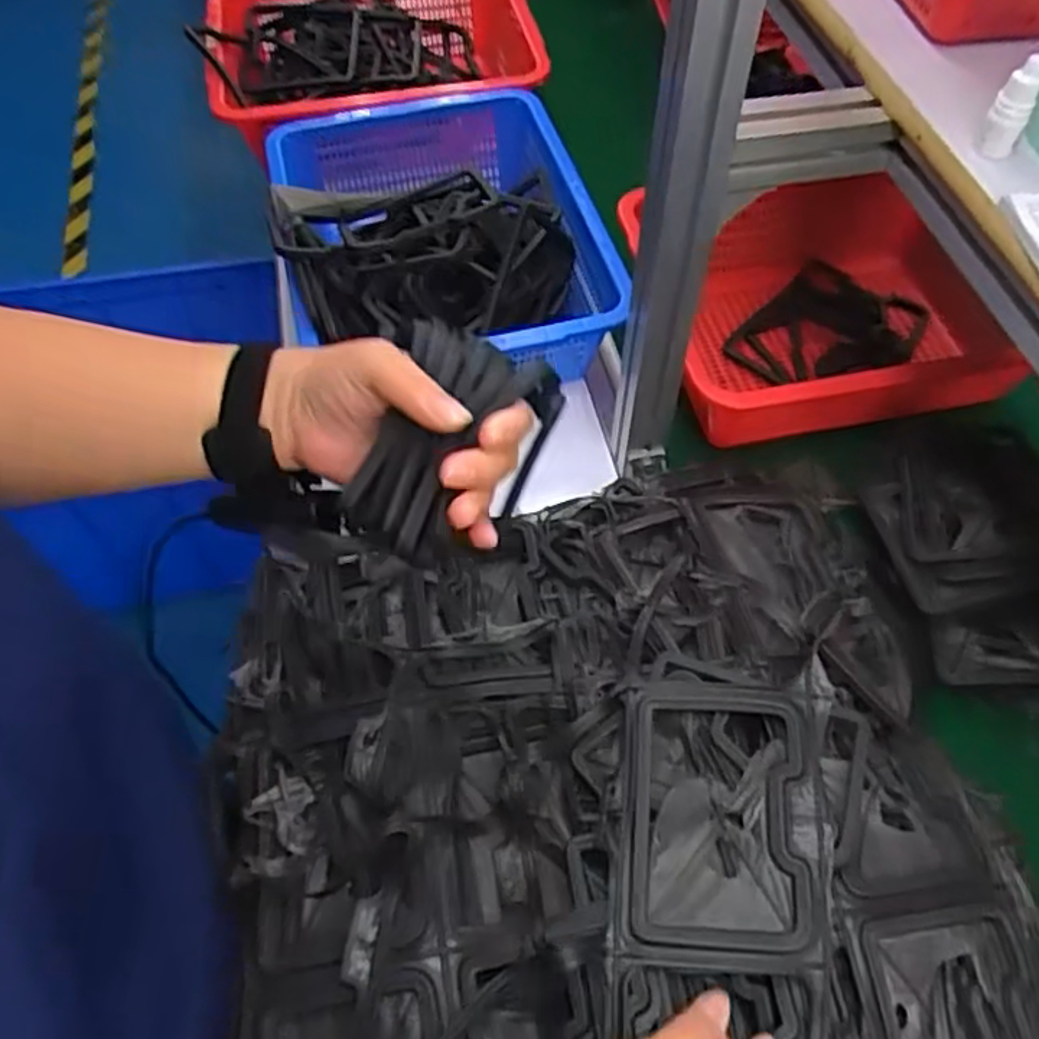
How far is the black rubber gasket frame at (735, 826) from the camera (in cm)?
54.9
